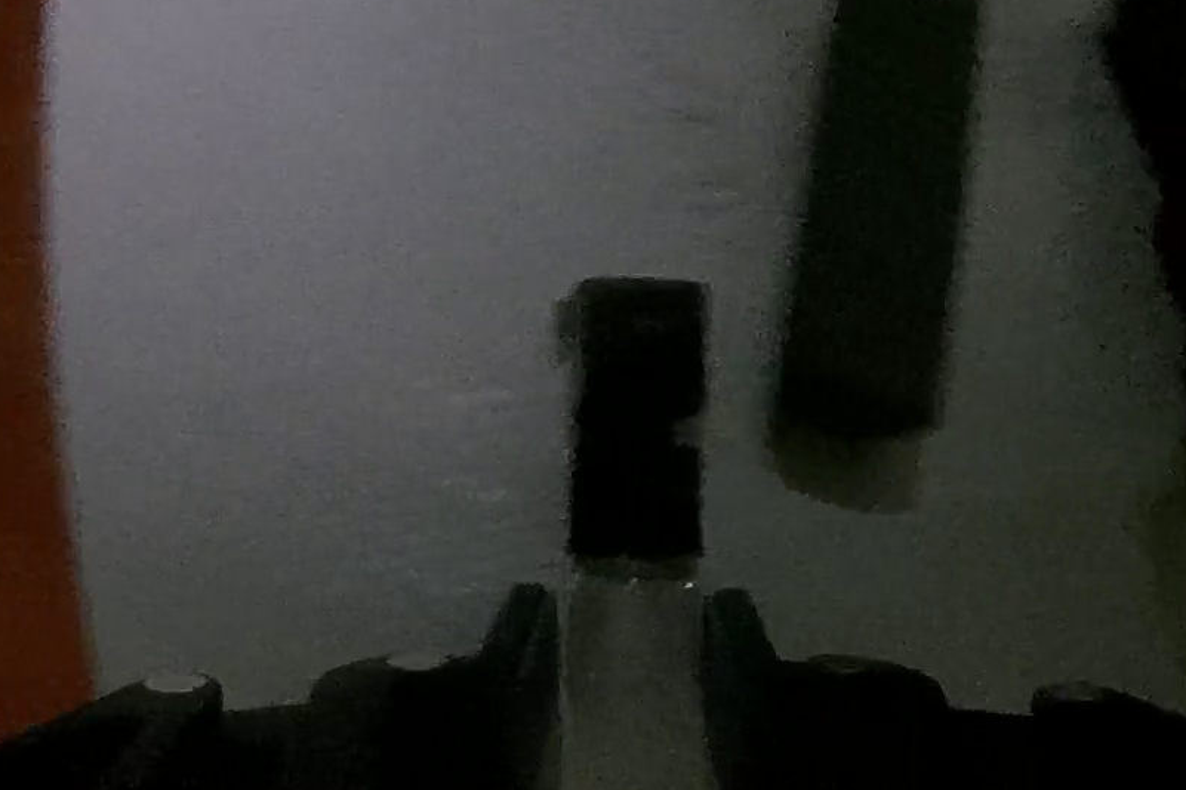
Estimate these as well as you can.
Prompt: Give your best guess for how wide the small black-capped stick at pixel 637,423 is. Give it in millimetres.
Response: About 20 mm across.

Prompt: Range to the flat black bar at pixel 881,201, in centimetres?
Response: Maybe 19.0 cm.

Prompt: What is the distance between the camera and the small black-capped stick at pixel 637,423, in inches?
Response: It's about 7.1 in away.

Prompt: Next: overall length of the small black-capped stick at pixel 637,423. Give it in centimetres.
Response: 4.7 cm or so.

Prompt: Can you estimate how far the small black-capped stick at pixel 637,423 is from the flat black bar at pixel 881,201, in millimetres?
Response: Approximately 58 mm.

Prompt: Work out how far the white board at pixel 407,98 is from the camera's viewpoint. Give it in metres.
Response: Maybe 0.194 m.

